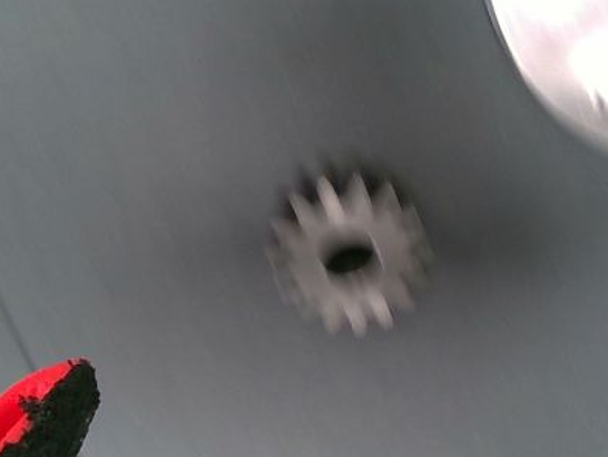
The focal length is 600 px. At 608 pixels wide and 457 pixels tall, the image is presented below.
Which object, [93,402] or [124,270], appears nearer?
[93,402]

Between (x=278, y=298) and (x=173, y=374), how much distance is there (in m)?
0.047

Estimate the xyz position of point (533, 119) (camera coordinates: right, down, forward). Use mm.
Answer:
(64, -30, 165)

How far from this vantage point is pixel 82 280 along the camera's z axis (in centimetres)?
18.7

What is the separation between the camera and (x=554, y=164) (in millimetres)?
171

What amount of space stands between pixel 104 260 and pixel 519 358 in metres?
0.140

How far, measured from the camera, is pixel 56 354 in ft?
0.656

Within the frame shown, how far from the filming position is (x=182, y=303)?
191 millimetres

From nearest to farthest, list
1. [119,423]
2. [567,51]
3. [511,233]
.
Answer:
[567,51] → [511,233] → [119,423]

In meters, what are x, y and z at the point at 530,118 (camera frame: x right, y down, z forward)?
(0.063, -0.031, 0.165)

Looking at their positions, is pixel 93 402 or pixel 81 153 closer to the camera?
pixel 93 402

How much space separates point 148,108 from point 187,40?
0.070ft

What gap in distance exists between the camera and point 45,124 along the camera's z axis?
0.547ft

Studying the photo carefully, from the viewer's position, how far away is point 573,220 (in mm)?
179

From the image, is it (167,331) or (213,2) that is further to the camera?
(167,331)

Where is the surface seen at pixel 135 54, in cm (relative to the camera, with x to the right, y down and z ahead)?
(-4.4, -4.5, 15.9)

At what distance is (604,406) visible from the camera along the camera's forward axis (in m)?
0.212

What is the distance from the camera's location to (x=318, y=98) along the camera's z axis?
0.163 meters

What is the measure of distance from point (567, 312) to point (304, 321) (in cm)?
8.7

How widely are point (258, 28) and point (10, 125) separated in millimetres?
73

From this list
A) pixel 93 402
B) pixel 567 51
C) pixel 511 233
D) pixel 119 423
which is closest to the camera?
pixel 93 402

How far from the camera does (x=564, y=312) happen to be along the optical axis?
0.194 m

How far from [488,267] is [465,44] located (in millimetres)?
69
